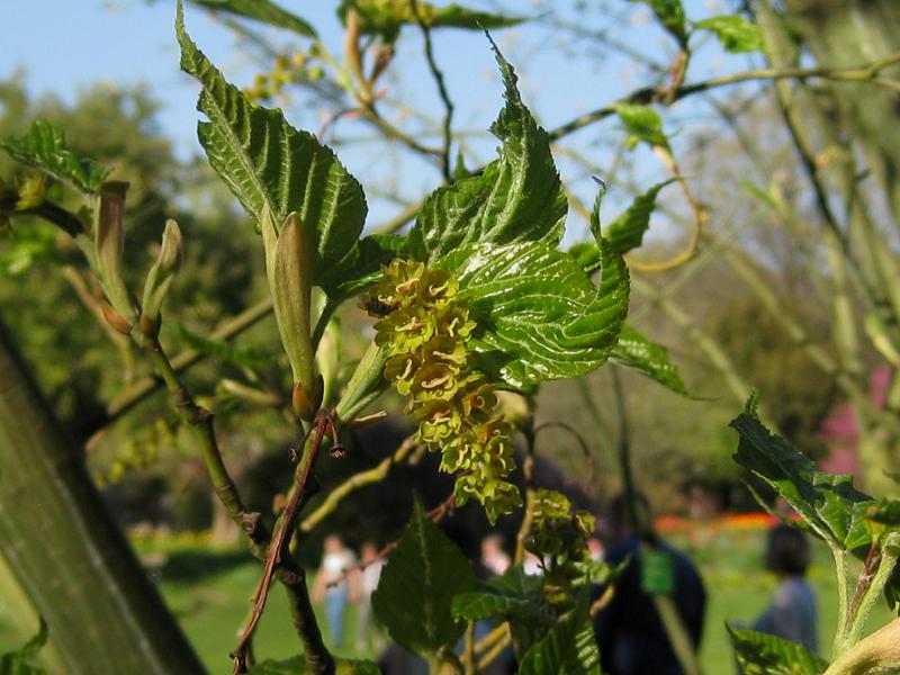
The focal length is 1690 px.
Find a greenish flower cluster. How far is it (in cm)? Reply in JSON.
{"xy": [444, 380], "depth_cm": 35.8}
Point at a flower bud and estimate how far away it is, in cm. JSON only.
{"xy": [162, 273], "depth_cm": 40.8}
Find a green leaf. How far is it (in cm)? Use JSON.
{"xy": [497, 190], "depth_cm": 37.4}
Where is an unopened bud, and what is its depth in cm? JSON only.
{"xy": [293, 297], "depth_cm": 35.8}
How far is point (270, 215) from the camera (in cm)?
36.5
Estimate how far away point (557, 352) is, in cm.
36.2
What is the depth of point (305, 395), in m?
0.367
